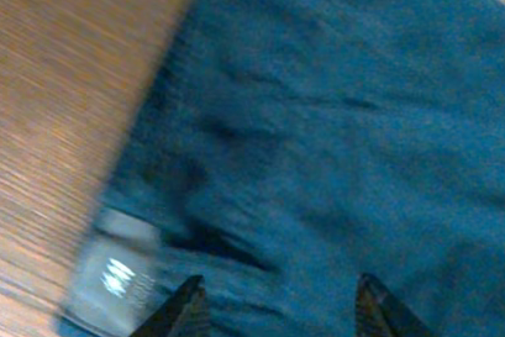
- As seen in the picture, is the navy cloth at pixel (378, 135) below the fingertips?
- no
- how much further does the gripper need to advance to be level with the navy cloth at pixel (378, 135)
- 0.117 m
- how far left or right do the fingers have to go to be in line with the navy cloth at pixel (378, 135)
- 0.048 m right
